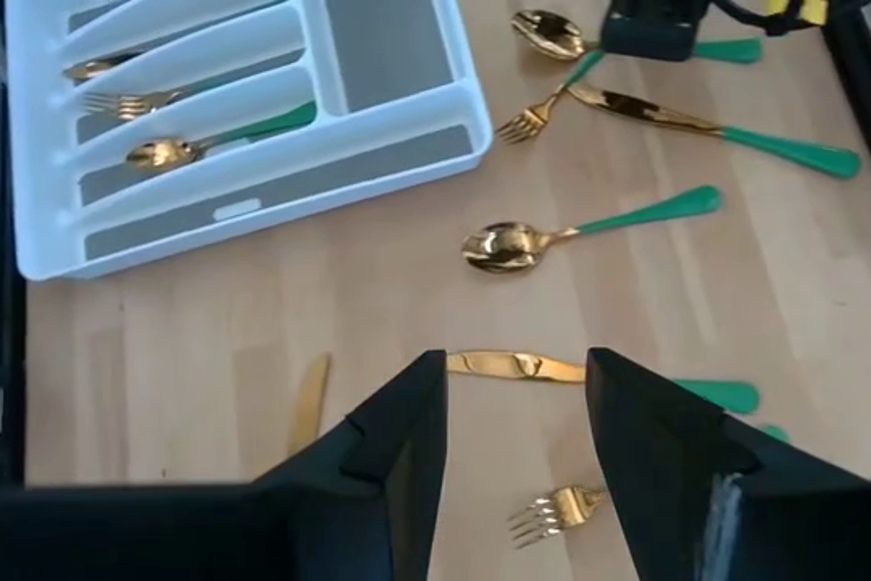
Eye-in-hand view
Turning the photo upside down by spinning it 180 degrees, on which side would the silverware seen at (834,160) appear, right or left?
Left
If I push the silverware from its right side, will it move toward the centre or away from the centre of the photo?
Toward the centre
